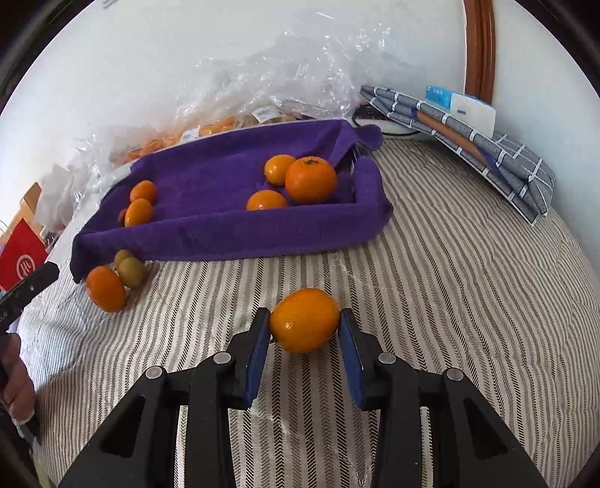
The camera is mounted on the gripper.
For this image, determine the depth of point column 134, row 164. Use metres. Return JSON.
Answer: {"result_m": 0.300}
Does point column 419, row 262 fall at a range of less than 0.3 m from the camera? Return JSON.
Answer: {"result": true}
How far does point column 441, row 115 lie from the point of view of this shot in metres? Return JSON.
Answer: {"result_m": 0.212}
